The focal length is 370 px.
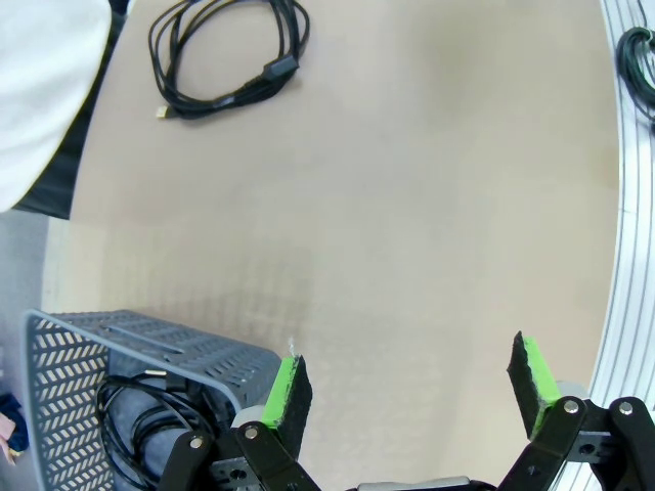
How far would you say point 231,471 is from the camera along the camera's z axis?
0.279 ft

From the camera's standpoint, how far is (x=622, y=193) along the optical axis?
281mm

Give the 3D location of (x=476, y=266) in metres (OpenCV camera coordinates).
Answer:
(0.128, 0.013, 0.304)

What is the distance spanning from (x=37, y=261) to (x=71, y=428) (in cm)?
166.0

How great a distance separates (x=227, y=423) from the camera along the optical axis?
326mm

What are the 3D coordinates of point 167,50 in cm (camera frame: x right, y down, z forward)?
(-19.0, -23.7, 36.3)

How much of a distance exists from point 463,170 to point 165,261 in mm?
299

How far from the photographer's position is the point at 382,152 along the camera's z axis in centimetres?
32.1

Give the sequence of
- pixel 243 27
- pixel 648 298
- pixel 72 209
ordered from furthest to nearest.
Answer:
pixel 72 209 → pixel 243 27 → pixel 648 298

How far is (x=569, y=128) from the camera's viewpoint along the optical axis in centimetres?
29.2

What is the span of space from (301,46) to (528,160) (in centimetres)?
24.6

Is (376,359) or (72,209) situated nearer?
(376,359)

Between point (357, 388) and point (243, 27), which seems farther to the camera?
point (243, 27)

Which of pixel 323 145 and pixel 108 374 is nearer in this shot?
pixel 323 145

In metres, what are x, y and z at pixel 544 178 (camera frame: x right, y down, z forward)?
(0.198, -0.067, 0.296)

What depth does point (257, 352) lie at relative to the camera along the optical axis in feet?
1.027

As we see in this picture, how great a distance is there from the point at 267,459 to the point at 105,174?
40.4 cm

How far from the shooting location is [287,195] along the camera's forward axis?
0.333m

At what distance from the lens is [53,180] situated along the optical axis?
391 millimetres

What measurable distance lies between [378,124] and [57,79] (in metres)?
0.379

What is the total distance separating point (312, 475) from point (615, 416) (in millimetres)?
316

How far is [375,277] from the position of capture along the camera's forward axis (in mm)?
318

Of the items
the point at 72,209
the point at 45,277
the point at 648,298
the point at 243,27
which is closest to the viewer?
the point at 648,298
